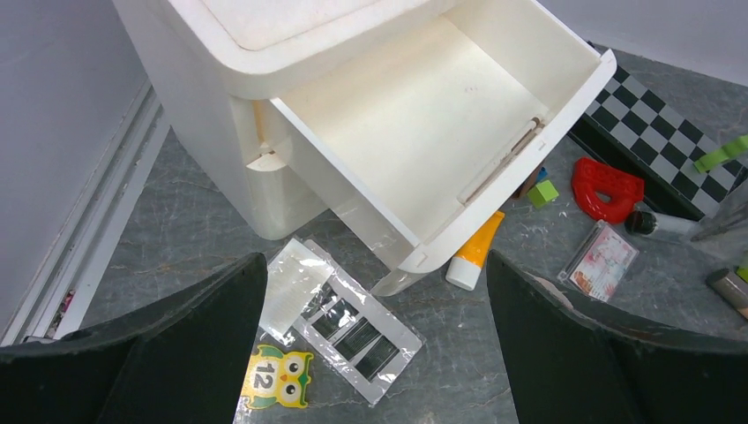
**Question:** Suppose the lime-green cube at 543,192 was the goal and the gripper had been traveling to the right as the camera sees it. Has it overshot or stopped short?
**Answer:** stopped short

**Question:** If image x increased to the left instead, would the x of the lime-green cube at 543,192 minus the x of the yellow owl tile at 276,379 be negative or positive?
**Answer:** negative

